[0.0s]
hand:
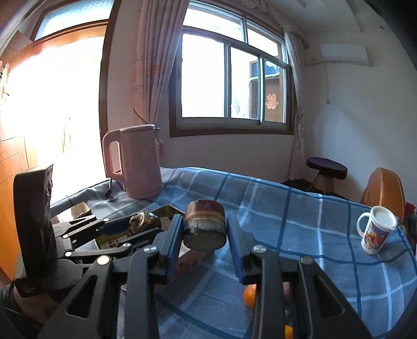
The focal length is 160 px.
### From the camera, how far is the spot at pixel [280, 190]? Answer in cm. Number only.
43.0

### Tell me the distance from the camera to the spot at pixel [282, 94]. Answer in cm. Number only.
191.6

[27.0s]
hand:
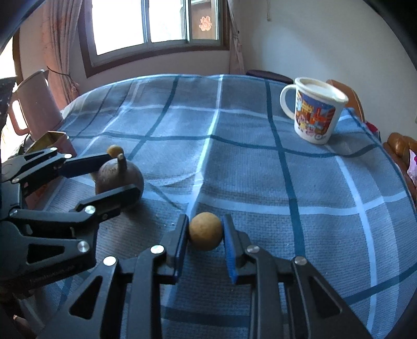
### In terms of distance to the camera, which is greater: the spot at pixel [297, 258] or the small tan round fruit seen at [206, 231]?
small tan round fruit seen at [206, 231]

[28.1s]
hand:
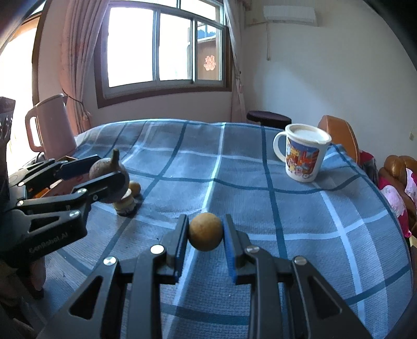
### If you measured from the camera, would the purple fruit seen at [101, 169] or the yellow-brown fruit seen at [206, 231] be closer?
yellow-brown fruit

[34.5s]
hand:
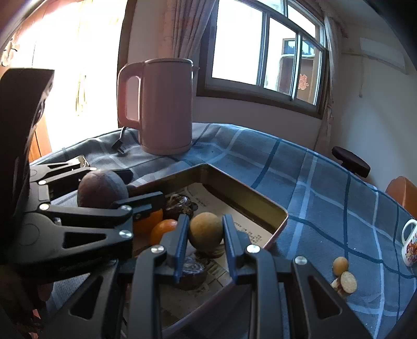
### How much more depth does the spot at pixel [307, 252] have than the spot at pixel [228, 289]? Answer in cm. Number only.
6.2

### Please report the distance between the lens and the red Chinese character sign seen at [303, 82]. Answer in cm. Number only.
145.0

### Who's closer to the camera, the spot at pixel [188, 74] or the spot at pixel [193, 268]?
spot at pixel [193, 268]

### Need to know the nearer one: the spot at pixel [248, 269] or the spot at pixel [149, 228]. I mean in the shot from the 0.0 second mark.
spot at pixel [248, 269]

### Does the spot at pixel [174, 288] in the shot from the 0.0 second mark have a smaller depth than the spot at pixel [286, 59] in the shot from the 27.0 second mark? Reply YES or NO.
YES

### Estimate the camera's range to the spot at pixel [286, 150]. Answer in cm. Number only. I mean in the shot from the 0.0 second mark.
214.4

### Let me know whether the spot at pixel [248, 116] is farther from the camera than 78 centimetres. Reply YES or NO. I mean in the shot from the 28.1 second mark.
YES

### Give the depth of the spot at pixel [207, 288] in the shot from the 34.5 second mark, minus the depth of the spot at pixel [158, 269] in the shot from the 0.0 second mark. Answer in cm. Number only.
6.3

